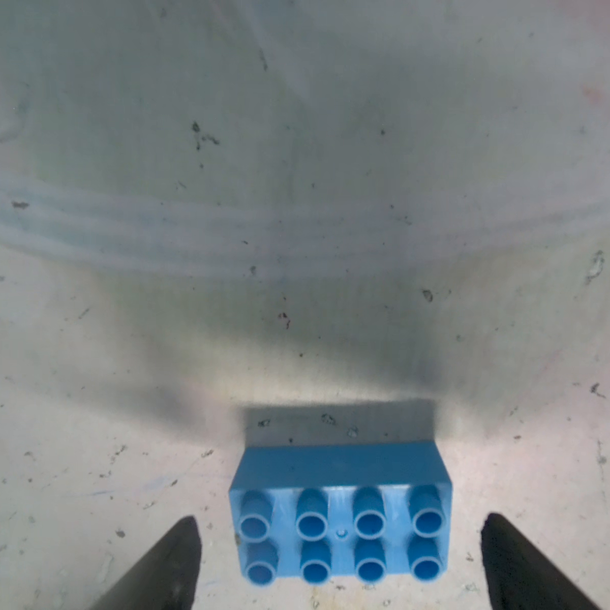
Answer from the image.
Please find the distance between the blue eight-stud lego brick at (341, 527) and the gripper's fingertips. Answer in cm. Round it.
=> 1
